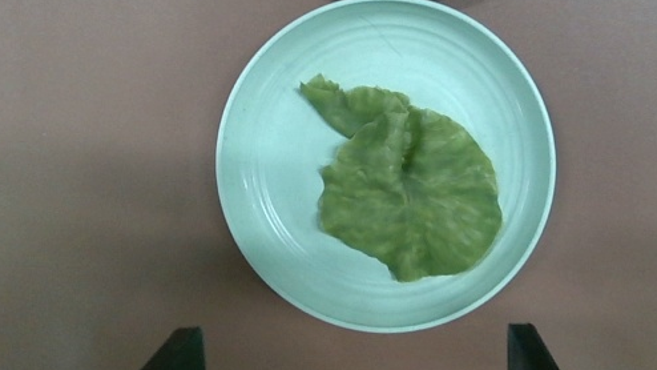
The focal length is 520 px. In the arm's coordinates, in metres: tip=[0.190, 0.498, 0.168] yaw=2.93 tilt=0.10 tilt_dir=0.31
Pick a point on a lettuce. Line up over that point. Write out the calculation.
Lettuce: pixel (410, 183)
Spot straight below the gripper: (392, 203)
Offset right in the image ≈ 0.011 m
Offset up in the image ≈ 0.013 m
Image right, in the arm's axes = (cos(yaw), sin(yaw)) = (cos(2.93), sin(2.93)) = (-0.978, 0.210)
Image up, in the arm's axes = (-sin(yaw), cos(yaw)) = (-0.210, -0.978)
Move = offset right * image right + offset up * image up = 0.011 * (-0.978, 0.210) + 0.013 * (-0.210, -0.978) = (-0.013, -0.010) m
Goal = tip + move = (0.190, 0.498) + (-0.013, -0.010) = (0.177, 0.488) m
Distance to move = sqrt((-0.013)^2 + (-0.010)^2) = 0.016 m
Lined up before the move (within 0.02 m)? 0.016 < 0.02, so yes
